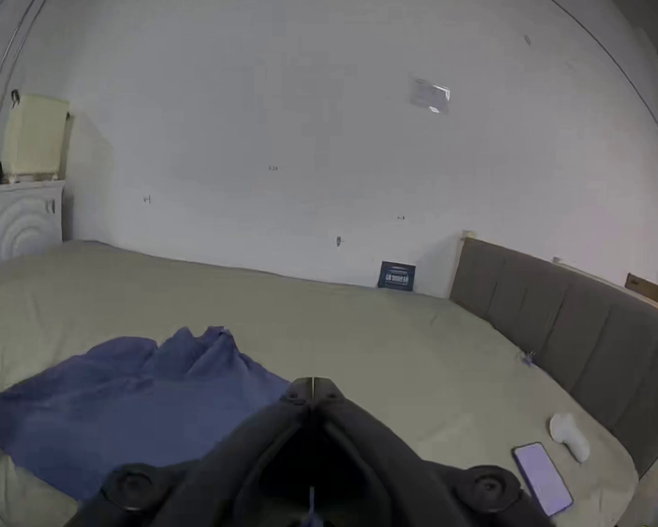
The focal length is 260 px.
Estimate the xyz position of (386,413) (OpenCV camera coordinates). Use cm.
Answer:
(10.3, 26.2, 39.6)

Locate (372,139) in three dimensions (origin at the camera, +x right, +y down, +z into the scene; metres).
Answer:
(0.198, -0.553, 1.059)

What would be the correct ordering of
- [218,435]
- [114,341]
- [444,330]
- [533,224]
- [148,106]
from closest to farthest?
[218,435], [114,341], [444,330], [148,106], [533,224]

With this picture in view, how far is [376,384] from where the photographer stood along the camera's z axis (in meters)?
0.475

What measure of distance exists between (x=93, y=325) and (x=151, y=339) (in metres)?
0.172

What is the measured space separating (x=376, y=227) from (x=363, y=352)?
2.268 ft

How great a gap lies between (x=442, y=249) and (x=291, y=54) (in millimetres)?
1186

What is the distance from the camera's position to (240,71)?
942 millimetres

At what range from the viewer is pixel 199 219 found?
1088 millimetres

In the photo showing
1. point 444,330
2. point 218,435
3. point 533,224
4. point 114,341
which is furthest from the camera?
point 533,224

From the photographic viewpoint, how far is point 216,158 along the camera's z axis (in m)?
1.034

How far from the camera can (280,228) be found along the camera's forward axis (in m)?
1.125

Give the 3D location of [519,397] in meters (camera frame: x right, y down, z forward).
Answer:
(0.433, 0.295, 0.424)

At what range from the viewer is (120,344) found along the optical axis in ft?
1.257

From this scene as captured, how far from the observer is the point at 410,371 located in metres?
0.531

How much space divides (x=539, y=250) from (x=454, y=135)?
0.862 metres

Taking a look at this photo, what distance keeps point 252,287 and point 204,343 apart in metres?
0.456

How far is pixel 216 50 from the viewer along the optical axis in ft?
2.948

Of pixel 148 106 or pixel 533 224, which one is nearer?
pixel 148 106

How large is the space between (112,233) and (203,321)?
1.029 meters

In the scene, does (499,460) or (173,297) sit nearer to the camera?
(499,460)

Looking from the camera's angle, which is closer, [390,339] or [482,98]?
[390,339]

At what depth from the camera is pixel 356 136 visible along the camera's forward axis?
1052mm
